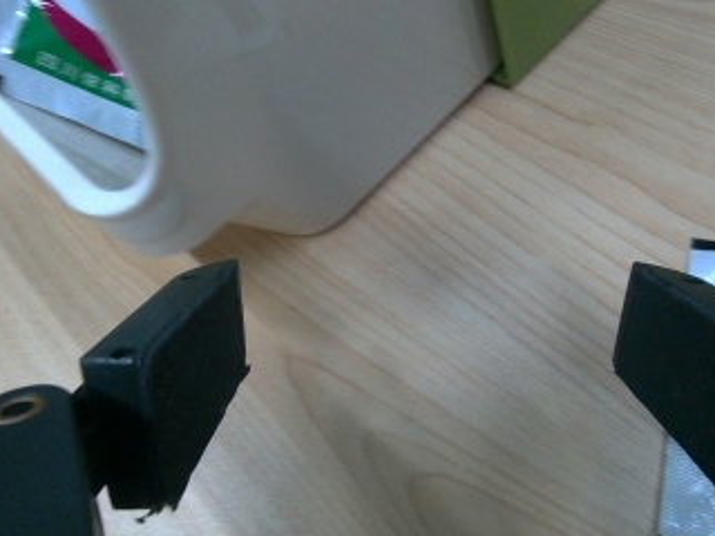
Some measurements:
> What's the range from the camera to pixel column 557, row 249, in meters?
0.142m
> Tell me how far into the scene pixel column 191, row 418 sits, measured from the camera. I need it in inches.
2.9in
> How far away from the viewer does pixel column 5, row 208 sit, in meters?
0.180m
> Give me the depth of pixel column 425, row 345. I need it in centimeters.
13.2cm
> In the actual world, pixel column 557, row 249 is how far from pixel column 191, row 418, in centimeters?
11.3cm
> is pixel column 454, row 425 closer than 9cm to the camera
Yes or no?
No
